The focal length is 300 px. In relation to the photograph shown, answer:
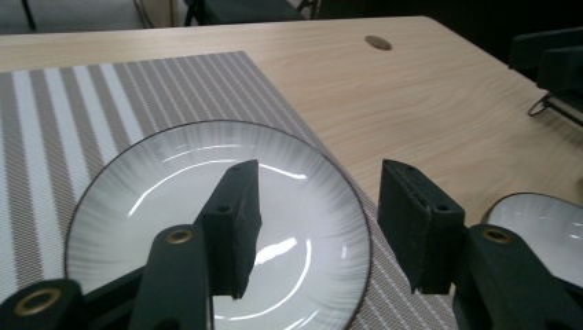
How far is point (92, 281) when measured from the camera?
15.4cm

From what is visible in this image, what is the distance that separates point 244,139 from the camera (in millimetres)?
246

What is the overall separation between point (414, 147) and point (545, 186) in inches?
6.35

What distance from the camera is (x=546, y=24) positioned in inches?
37.34

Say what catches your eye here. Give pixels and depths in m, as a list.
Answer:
- striped mat [83, 95]: 0.269 m
- plate [172, 206]: 0.210 m

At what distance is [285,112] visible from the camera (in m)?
0.321

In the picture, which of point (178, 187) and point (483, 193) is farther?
point (483, 193)

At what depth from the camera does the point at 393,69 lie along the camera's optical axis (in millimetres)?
448

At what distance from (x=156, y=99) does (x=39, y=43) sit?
141 millimetres

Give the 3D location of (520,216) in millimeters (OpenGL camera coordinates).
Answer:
(199, -46, -258)

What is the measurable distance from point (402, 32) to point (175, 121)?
47.2 cm

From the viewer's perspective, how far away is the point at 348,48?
1.506 ft

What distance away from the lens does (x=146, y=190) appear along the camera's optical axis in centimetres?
20.5

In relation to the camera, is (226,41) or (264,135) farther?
(226,41)

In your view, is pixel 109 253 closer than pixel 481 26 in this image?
Yes

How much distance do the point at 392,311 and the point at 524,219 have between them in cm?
15.6

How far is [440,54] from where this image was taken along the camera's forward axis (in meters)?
0.531

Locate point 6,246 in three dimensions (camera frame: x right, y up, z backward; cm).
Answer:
(-17.0, -4.9, -17.6)
